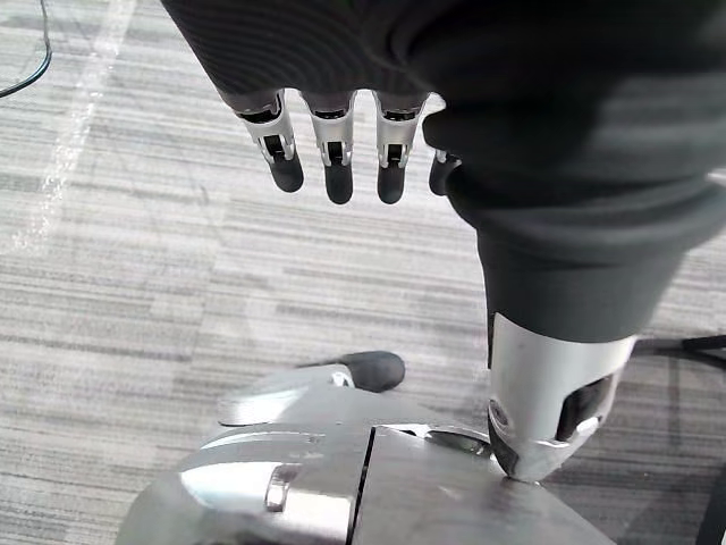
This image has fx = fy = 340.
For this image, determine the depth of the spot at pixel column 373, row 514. 10.7 centimetres
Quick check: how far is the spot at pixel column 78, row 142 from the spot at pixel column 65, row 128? 4.3 centimetres
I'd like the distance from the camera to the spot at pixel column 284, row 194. 62.9 centimetres
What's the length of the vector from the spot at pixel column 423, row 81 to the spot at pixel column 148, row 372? 62.2 centimetres
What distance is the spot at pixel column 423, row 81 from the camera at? 6.6 centimetres
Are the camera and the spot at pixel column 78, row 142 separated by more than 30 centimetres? yep
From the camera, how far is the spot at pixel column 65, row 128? 63.5 centimetres
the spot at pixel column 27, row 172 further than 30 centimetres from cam yep
